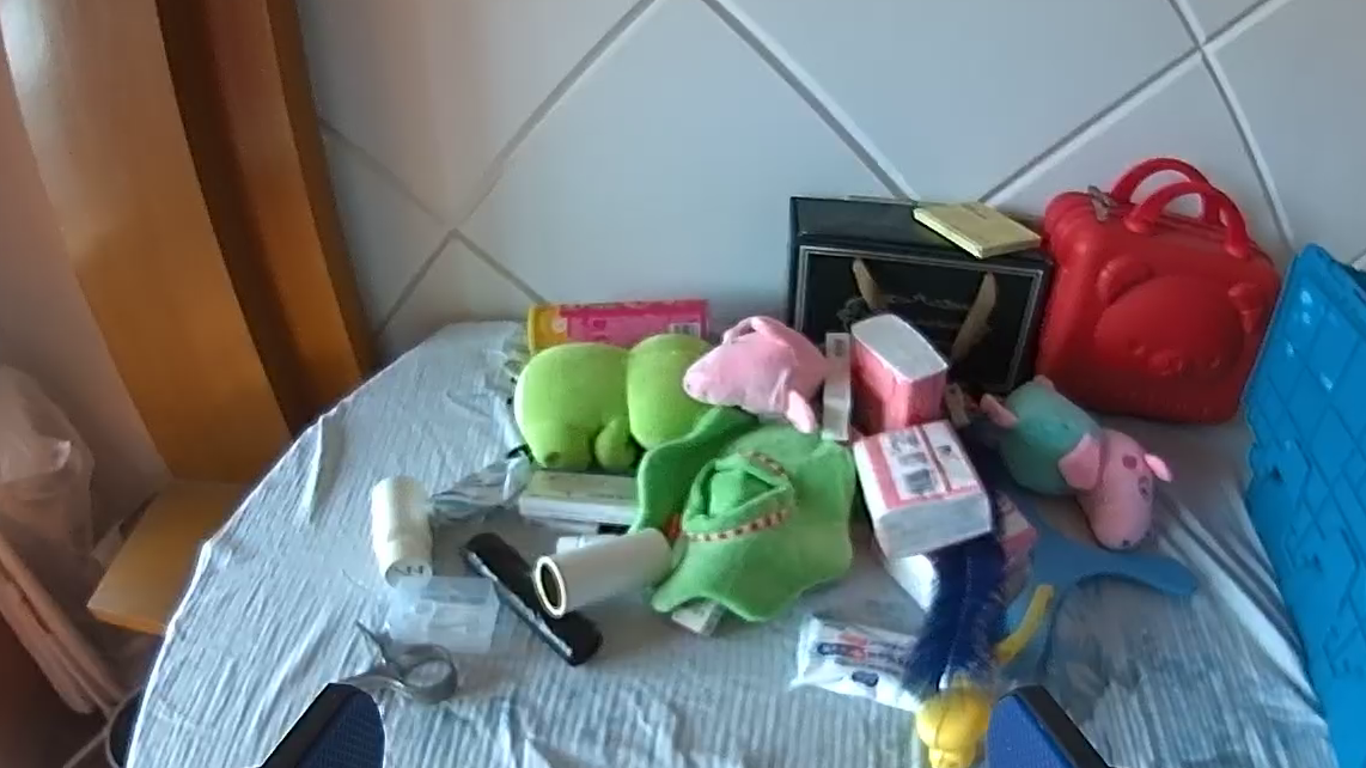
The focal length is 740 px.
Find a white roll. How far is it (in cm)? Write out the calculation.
Location: (604, 568)
Opposite edges: (536, 591), (669, 546)
Span in the image = sqrt((669 - 536)**2 + (591 - 546)**2) = 140 px
Real span ~ 11.2 cm
Depth = focal length * real span / span in the image = 740 * 11.2 / 140 = 59.2 cm
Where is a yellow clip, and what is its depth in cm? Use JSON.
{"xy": [953, 730], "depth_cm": 46.3}
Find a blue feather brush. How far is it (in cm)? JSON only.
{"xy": [959, 609], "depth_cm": 51.4}
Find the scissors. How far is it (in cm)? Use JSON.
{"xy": [410, 671], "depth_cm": 55.2}
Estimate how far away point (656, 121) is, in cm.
75.9
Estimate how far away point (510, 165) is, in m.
0.805
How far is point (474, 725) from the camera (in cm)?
52.2
